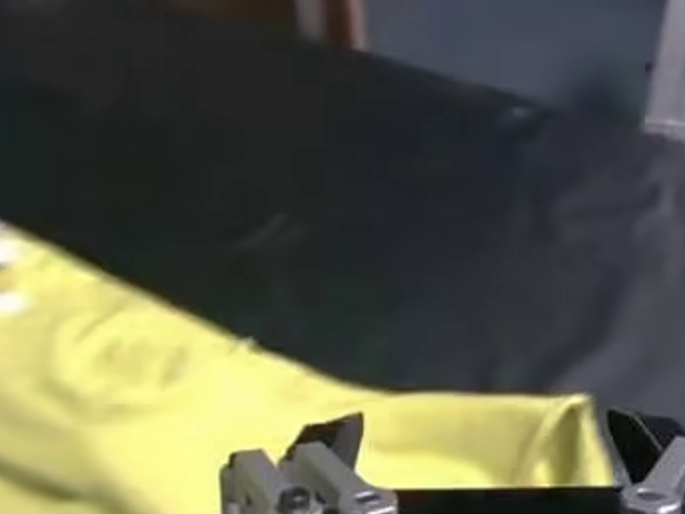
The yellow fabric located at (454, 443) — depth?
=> It's 297 millimetres away.
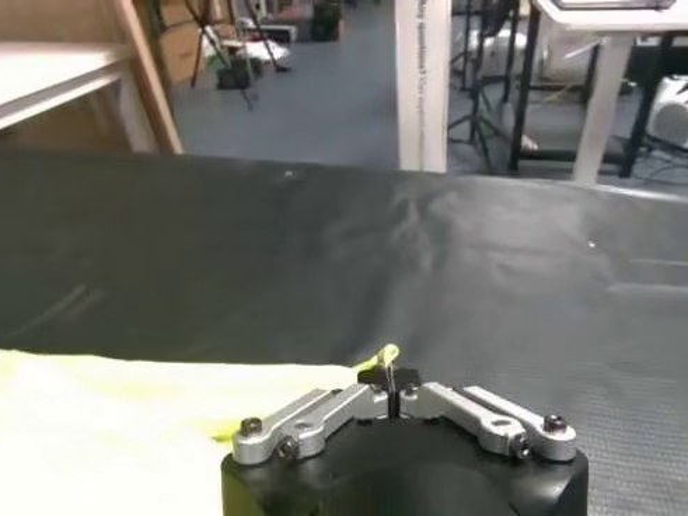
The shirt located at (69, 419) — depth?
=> It's 241 millimetres away.
